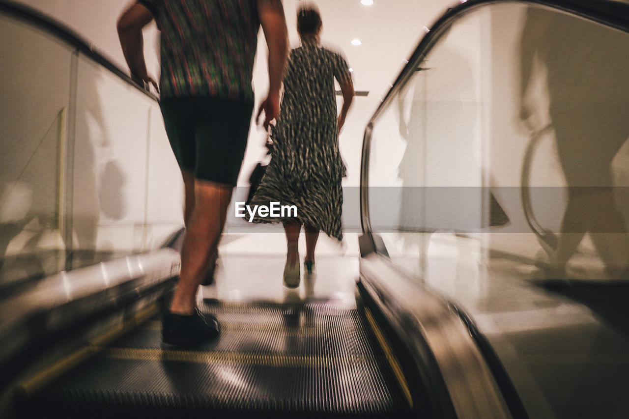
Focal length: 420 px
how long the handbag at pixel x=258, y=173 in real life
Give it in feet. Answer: Roughly 1.4 ft at its longest.
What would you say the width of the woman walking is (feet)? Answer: I'd say 1.2 ft.
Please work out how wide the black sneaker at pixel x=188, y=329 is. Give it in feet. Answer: Roughly 0.3 ft.
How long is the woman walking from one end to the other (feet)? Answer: It's 5.3 ft long.
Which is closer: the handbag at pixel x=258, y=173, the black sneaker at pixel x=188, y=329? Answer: The black sneaker, it seems.
